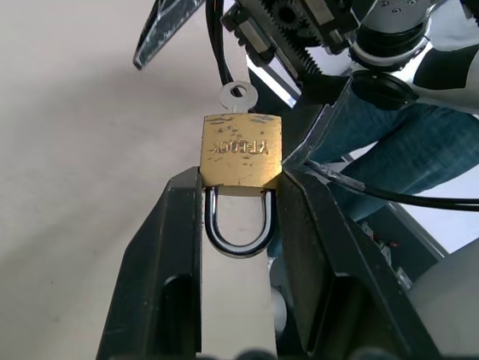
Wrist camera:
### What's the range from the camera to the key?
11.5 cm

### Judging by the image, how wide do you think the brass padlock is?
2.3 cm

### Depth estimate for the brass padlock, please.
9.7 cm

